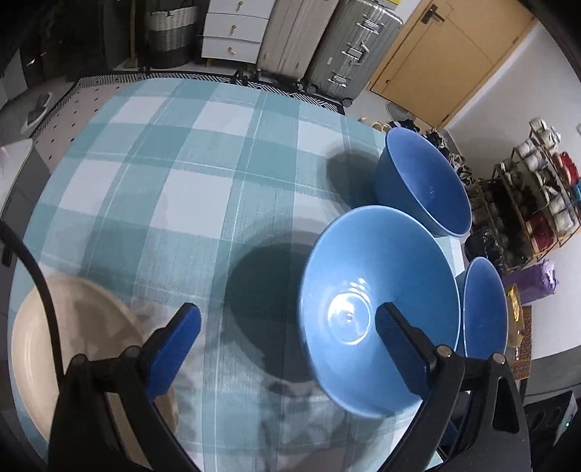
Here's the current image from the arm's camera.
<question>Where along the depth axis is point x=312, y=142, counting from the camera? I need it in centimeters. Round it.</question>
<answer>31 centimeters</answer>
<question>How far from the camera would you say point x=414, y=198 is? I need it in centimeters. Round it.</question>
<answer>20 centimeters</answer>
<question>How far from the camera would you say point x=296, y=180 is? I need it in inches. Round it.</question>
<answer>11 inches</answer>
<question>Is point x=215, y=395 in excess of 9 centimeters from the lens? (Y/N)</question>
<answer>Y</answer>
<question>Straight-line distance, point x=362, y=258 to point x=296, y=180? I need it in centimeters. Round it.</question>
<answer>13 centimeters</answer>
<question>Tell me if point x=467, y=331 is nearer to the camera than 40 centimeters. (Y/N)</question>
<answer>Y</answer>
